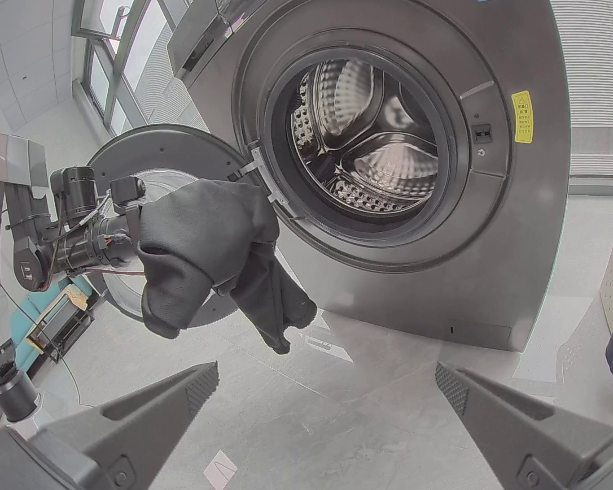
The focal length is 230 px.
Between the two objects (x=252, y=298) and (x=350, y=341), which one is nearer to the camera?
(x=252, y=298)

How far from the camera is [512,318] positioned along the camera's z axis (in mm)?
313

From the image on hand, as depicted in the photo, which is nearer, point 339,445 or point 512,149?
point 512,149

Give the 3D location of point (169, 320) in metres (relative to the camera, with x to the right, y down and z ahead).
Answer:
(-0.109, 0.059, 0.167)

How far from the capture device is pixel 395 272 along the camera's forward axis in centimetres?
41.7

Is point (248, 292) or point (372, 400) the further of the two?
point (372, 400)

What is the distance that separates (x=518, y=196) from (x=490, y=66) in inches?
5.91

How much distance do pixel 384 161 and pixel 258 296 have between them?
20.35 inches

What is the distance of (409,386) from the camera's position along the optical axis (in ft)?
1.440

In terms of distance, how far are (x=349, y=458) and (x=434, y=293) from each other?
0.381 m

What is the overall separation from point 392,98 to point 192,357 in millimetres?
1090

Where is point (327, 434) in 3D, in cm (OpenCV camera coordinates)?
(4.1, 42.2, 42.8)

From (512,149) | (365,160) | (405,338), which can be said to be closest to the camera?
(512,149)

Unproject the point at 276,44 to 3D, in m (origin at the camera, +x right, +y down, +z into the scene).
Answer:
(-0.046, -0.284, 0.268)

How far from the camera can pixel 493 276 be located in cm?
29.4

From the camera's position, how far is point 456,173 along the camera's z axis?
0.249m

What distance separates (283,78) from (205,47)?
0.588ft

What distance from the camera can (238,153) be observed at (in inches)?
17.18

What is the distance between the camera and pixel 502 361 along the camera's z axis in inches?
14.48

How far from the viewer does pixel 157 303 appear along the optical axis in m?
0.168

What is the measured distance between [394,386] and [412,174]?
52.8 cm

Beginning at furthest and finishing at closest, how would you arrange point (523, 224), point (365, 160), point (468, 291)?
point (365, 160) > point (468, 291) > point (523, 224)

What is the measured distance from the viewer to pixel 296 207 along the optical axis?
19.16 inches
